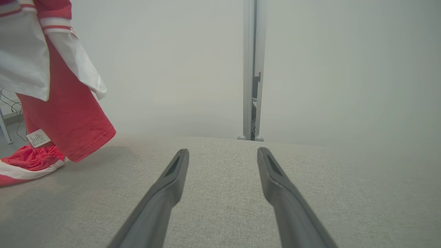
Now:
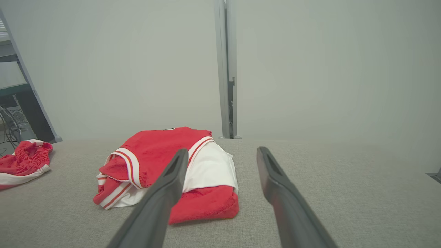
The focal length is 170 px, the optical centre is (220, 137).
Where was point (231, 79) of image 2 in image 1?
[256, 74]
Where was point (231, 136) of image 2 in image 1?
[252, 136]
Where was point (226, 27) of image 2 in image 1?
[255, 16]
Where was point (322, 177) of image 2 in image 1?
[372, 200]
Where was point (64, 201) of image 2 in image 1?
[73, 204]
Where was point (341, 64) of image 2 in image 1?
[388, 61]
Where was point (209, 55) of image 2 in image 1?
[234, 47]
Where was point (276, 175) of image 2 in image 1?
on the gripper
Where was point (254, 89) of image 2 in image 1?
[282, 86]
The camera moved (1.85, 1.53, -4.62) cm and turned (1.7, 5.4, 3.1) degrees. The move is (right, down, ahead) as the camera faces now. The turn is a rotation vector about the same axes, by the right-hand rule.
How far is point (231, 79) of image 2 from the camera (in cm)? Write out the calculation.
Same point in image 1: (256, 74)
Lens distortion: small
Corrected for the turn = (256, 74) rotated by (-1.7, -5.4, -3.1) degrees = (236, 79)
Parallax in x = 236 - 231 = 5 px, too small to triangulate
Estimated depth ≈ 68.0 cm
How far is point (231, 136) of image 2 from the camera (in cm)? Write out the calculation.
Same point in image 1: (252, 136)
Lens distortion: small
Corrected for the turn = (252, 136) rotated by (-1.7, -5.4, -3.1) degrees = (236, 140)
Parallax in x = 236 - 231 = 5 px, too small to triangulate
Estimated depth ≈ 79.5 cm
